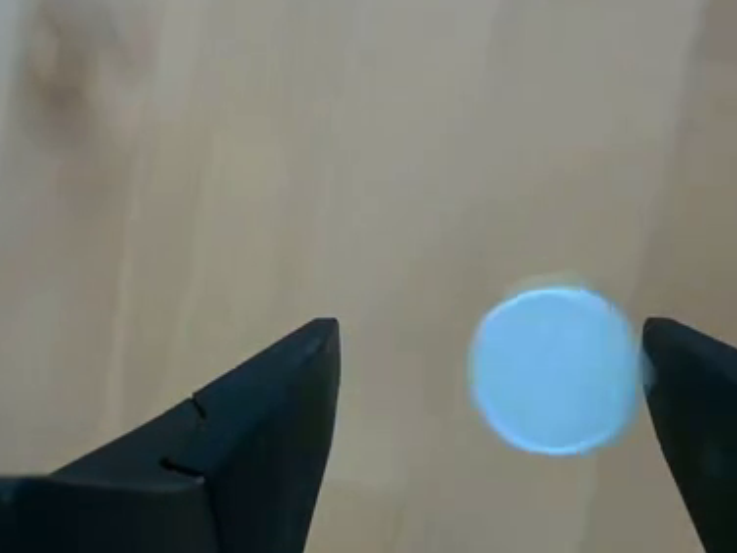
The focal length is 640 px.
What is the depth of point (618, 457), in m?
0.160
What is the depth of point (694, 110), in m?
0.154
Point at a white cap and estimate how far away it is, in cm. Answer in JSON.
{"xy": [553, 369], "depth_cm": 10.0}
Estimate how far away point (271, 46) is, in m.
0.174
